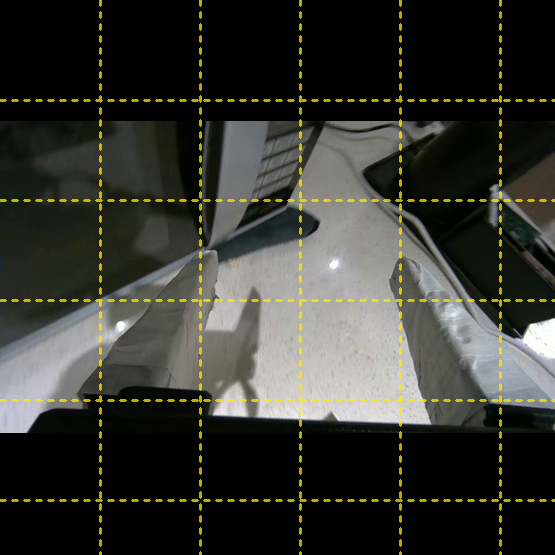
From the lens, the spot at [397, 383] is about 335mm away.
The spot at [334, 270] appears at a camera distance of 373mm.
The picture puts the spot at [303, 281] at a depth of 354mm.
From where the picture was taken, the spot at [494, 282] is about 398mm away.
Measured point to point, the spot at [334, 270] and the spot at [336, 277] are 11mm apart.
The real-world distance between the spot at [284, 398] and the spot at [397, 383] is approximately 145mm.
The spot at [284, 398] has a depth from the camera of 290mm.
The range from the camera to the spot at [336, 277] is 369mm.
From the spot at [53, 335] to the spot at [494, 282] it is 547mm.
